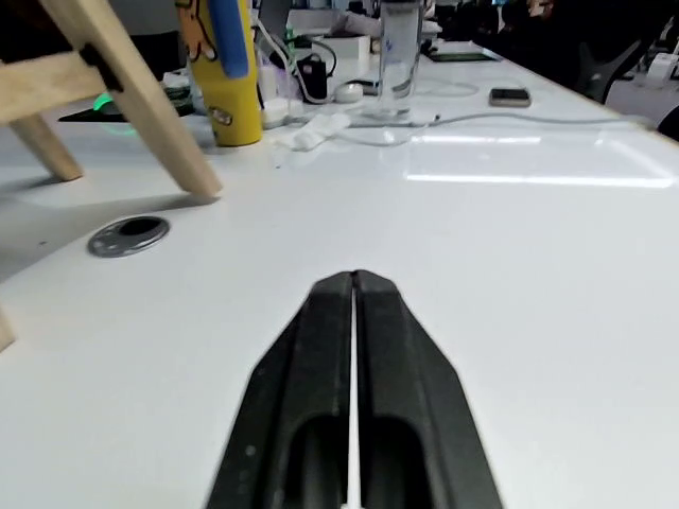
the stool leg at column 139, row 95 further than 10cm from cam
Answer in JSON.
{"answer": true}
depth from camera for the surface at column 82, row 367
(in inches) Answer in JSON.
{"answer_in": 6.1}
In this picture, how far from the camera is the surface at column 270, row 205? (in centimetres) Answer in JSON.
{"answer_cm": 30.3}
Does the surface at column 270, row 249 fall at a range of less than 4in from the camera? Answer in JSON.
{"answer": false}
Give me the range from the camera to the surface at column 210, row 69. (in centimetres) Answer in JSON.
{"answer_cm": 39.5}
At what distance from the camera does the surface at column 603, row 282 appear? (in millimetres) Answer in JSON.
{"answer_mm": 206}
